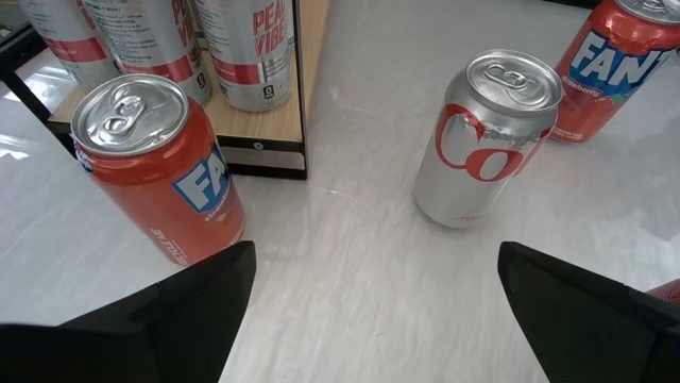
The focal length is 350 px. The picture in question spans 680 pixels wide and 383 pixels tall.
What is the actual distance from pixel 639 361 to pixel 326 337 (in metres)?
0.191

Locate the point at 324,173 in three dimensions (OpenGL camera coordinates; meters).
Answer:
(-0.016, 0.019, -0.303)

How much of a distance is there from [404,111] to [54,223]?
12.52 inches

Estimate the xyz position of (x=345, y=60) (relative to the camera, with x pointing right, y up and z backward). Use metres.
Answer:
(0.003, 0.155, -0.393)

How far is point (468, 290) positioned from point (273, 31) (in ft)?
0.740

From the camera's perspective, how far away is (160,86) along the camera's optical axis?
0.566 feet

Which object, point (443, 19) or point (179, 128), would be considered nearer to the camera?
point (179, 128)

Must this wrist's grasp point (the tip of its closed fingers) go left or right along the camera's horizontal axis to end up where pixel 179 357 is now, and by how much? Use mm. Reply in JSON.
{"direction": "left", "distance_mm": 42}

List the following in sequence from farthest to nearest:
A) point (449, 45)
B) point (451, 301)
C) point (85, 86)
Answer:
point (449, 45), point (85, 86), point (451, 301)

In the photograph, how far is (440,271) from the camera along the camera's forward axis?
0.848 feet

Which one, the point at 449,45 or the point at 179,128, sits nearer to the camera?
the point at 179,128

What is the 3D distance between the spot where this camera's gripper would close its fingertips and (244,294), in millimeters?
41

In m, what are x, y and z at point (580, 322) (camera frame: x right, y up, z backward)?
(0.051, -0.028, -0.074)

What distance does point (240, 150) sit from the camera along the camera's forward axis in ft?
0.893

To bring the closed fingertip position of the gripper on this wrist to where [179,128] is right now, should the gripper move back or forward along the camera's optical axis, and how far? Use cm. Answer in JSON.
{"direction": "forward", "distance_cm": 5.0}

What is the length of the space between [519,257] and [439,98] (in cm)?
30.1

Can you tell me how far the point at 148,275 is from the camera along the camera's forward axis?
0.804 feet

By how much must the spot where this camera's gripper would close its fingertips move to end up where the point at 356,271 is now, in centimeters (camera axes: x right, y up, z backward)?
(0.0, -3.7, -14.6)

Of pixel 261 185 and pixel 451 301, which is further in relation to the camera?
pixel 261 185

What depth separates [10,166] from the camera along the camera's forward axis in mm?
289

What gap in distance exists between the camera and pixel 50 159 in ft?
0.971

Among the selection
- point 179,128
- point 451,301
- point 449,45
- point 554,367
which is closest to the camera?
point 554,367

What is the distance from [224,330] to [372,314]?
168mm

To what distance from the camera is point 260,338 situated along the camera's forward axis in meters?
0.226

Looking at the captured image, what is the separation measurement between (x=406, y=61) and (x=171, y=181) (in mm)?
317

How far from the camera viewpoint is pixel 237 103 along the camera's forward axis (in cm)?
26.6

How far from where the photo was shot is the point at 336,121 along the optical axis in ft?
1.111
